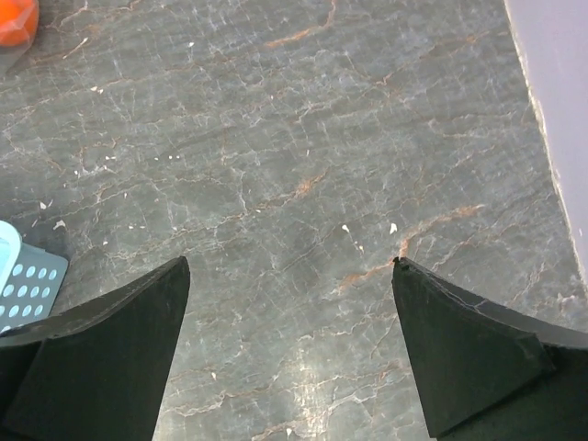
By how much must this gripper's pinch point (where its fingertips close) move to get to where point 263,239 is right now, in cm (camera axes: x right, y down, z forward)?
(-2.7, 0.0, 19.1)

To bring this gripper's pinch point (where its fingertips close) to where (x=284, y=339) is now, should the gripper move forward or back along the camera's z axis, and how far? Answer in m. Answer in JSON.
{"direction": "forward", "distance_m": 0.171}

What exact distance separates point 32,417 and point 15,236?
9.10 inches

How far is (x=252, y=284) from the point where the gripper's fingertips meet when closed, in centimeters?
18.8

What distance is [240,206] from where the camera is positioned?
346 mm

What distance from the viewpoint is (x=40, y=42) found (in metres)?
0.372

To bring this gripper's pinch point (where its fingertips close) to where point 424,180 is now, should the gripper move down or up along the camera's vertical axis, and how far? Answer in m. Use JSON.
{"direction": "up", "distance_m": 0.059}

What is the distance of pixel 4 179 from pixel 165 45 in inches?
8.17

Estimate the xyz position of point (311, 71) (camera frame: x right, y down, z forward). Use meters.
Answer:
(0.020, -0.163, 0.388)

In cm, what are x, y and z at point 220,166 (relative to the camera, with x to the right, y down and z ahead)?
(-7.3, -5.4, 35.4)

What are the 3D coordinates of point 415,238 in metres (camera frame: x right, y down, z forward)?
(0.120, 0.016, 0.352)

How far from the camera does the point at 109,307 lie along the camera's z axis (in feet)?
0.303

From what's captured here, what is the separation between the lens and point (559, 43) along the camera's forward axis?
39.6 cm

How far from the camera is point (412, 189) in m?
0.364

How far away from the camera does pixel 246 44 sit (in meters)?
0.390

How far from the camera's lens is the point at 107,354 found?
0.085m

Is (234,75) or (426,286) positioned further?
(234,75)

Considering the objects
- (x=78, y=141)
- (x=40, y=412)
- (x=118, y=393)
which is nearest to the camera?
(x=40, y=412)

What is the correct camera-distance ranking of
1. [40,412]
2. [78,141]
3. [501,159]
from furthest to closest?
1. [501,159]
2. [78,141]
3. [40,412]

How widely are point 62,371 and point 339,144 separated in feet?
1.092

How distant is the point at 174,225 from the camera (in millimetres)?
337

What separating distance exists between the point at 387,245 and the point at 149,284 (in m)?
0.273

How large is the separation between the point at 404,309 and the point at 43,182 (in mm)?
352

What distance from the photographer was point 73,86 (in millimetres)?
363

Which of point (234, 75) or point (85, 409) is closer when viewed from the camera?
point (85, 409)

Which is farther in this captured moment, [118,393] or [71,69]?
[71,69]

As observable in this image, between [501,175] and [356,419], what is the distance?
0.283 meters
